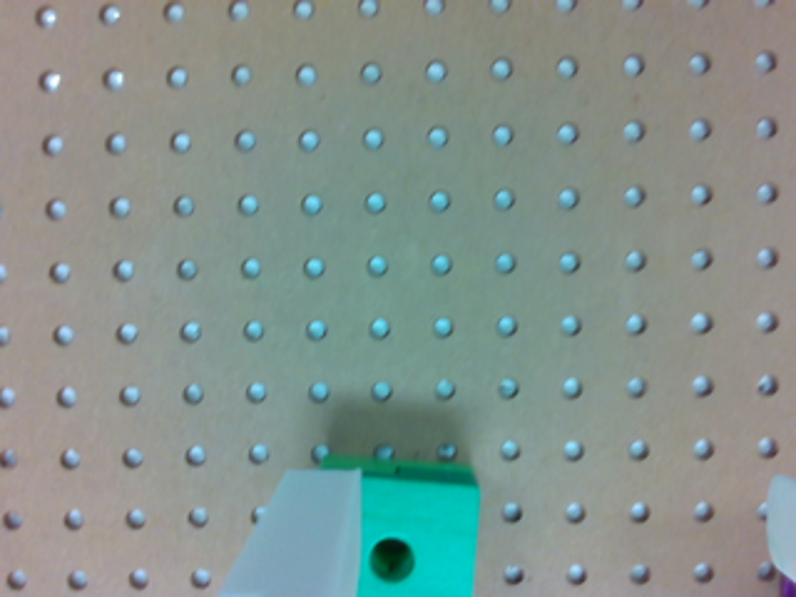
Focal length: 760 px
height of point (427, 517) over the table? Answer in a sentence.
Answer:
It's 3.1 centimeters up.
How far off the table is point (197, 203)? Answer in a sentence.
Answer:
Its height is 0.0 centimeters.
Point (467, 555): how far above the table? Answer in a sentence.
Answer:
It's 3.1 centimeters up.
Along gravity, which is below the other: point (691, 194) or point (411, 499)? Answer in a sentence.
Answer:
Point (691, 194) is lower.
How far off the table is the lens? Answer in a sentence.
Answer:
It's 30.2 centimeters up.
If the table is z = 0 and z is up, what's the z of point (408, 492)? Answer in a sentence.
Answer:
It's 3.1 centimeters up.
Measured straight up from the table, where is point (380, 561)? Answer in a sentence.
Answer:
Its height is 1.7 centimeters.
